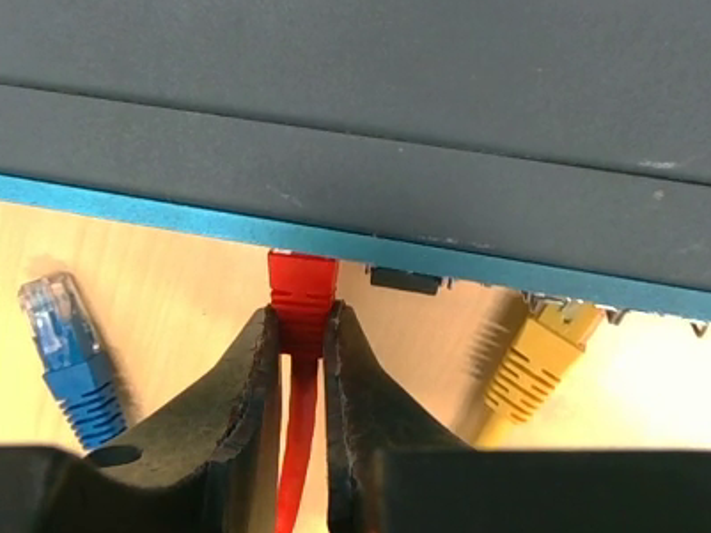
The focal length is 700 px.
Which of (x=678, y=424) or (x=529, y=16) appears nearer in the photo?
(x=529, y=16)

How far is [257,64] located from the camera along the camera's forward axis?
0.321 ft

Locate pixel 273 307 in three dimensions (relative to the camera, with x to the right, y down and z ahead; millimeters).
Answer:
(-16, 8, 136)

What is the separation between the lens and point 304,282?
0.435ft

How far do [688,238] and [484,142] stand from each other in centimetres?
3.2

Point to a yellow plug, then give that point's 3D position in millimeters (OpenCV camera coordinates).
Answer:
(536, 360), at (37, 19, 145)

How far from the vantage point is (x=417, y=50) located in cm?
9.4

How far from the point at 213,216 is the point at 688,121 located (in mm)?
69

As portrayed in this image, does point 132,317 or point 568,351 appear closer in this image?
point 568,351

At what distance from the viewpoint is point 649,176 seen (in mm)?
97

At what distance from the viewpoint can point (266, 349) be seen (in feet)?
0.378

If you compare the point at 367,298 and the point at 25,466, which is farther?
the point at 367,298

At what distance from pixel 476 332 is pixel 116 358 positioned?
0.088m

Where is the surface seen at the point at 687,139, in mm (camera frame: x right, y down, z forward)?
(44, -17, 94)

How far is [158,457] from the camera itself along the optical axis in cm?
7.2

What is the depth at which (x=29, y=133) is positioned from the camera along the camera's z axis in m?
0.106

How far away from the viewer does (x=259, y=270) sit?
0.519 ft

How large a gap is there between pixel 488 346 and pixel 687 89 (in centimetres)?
7.8
